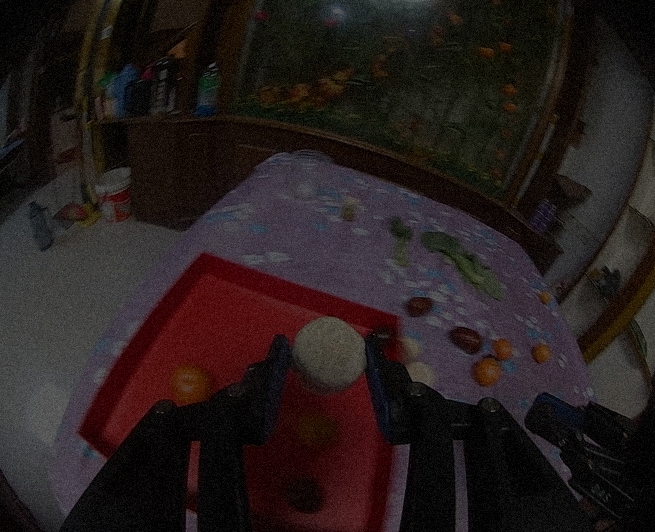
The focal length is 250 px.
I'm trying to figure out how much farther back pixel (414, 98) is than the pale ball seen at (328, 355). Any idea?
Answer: Approx. 36.7 inches
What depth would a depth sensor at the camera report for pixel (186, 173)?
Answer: Approx. 47.7 inches
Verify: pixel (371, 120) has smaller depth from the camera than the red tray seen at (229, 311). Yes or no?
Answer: No
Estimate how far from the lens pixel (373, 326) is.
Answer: Approx. 10.7 inches
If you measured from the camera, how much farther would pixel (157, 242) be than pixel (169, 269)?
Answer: Approx. 40.7 inches
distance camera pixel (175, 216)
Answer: Approx. 52.6 inches
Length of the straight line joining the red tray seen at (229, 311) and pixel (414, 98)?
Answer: Approx. 54.2 inches
